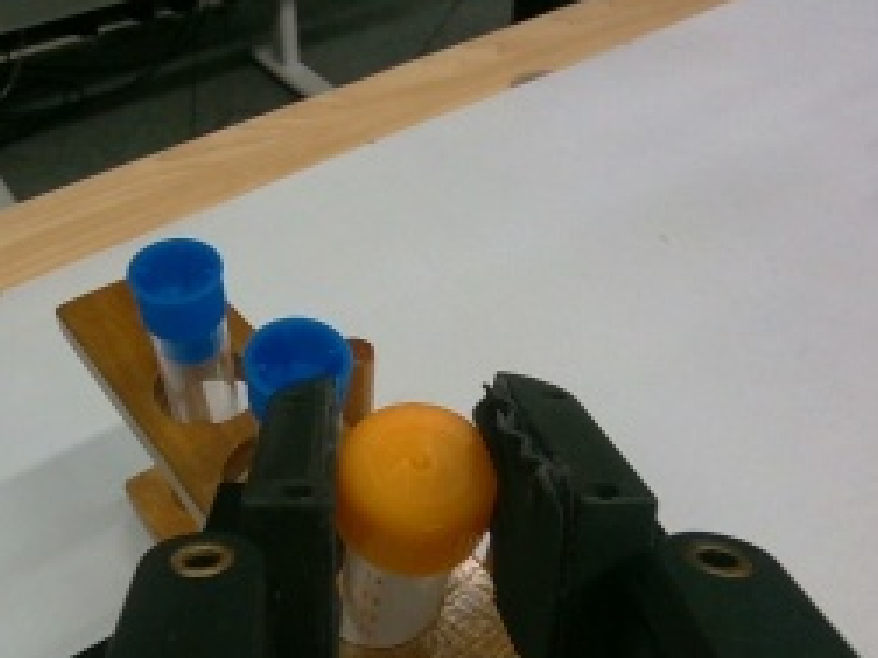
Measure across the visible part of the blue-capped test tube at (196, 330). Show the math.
Actual span ~ 1.4 cm
Opposite edges: (150, 337), (226, 326)
Span in pixels = sqrt((226 - 150)**2 + (337 - 326)**2) = 77 px
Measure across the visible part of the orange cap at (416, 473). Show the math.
Actual span ~ 2.0 cm
Opposite edges: (416, 404), (416, 575)
Span in pixels = 575 - 404 = 171 px
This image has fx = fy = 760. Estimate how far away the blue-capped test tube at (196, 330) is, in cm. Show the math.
Depth = focal length * actual span / span in pixels = 760 * 1.4 / 77 = 13.8 cm
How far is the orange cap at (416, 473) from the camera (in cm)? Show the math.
Depth = focal length * actual span / span in pixels = 760 * 2.0 / 171 = 8.9 cm
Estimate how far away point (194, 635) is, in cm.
6.1
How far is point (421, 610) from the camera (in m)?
0.104
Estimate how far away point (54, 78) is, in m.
1.824
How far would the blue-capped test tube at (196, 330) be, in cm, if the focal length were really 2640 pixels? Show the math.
Depth = focal length * actual span / span in pixels = 2640 * 1.4 / 77 = 48.0 cm
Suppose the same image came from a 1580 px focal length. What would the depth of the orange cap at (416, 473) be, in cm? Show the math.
Depth = focal length * actual span / span in pixels = 1580 * 2.0 / 171 = 18.5 cm
